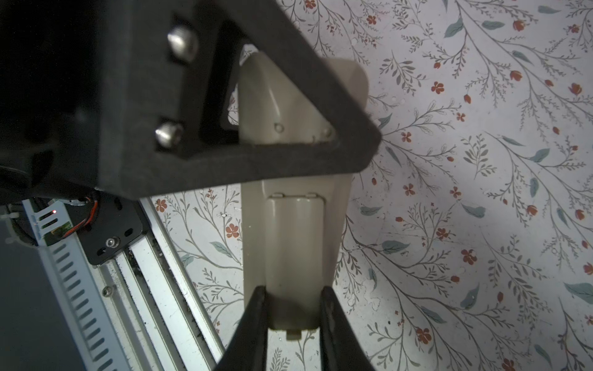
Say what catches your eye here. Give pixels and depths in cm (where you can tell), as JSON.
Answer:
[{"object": "rail", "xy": [153, 257], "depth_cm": 24.0}, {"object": "desk", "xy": [449, 192], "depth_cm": 24.8}, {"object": "cover", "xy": [296, 244], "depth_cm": 8.1}, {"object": "remote", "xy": [253, 231]}]

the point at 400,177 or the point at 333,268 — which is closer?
the point at 333,268

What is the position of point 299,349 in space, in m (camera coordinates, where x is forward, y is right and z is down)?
(0.221, 0.005, 0.169)

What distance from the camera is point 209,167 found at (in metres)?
0.062

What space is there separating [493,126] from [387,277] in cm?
22.3

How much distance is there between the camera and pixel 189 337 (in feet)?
0.736

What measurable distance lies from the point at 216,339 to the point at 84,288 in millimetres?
161

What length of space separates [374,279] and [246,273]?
186mm

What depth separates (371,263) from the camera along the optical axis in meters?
0.235

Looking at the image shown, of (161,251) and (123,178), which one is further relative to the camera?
(161,251)

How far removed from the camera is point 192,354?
221 mm

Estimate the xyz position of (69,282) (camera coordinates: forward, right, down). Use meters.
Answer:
(0.237, -0.258, 0.109)

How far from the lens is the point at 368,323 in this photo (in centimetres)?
22.4

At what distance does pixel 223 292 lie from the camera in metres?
0.232

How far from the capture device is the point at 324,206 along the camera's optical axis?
0.083 meters

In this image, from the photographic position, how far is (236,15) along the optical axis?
5.1 centimetres

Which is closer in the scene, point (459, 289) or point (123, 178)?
point (123, 178)

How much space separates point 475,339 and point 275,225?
0.924ft
